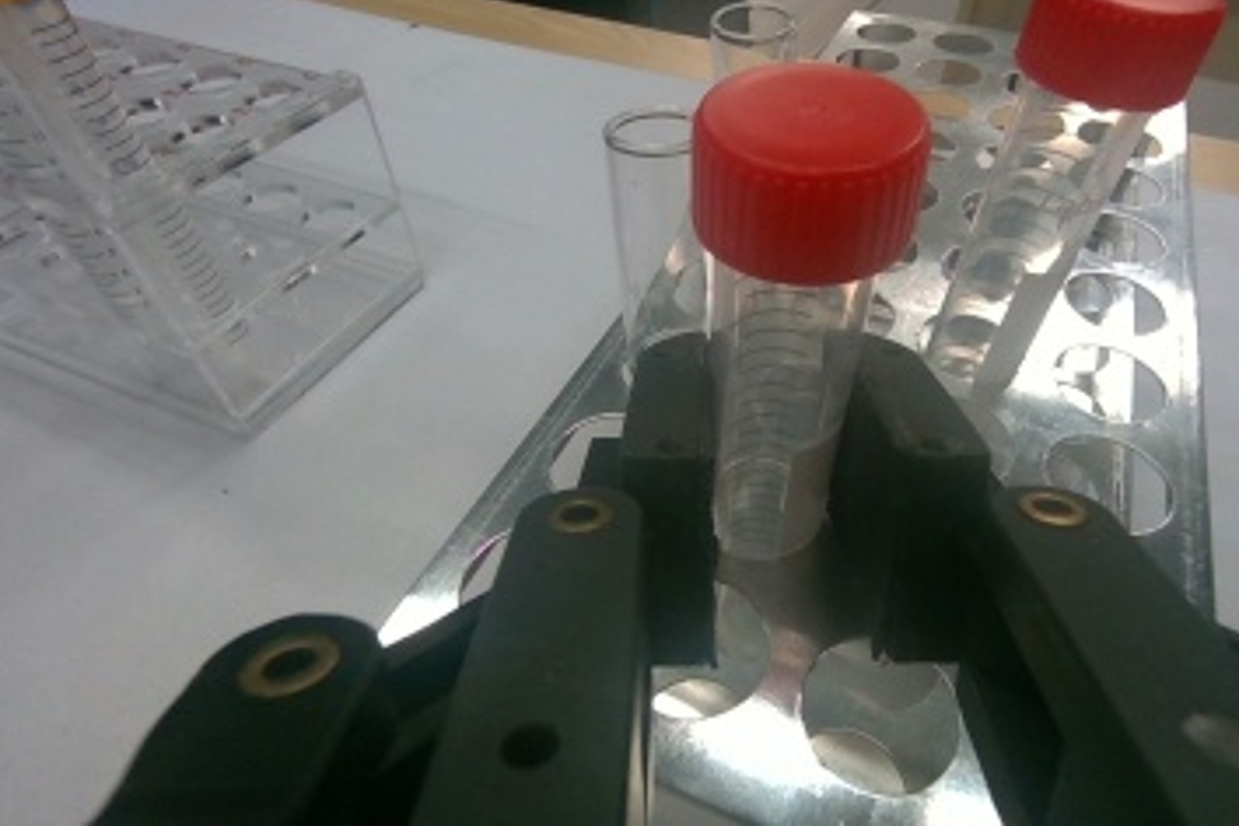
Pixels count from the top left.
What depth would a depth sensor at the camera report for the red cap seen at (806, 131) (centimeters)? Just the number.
5.7
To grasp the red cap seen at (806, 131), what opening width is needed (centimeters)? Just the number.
1.8
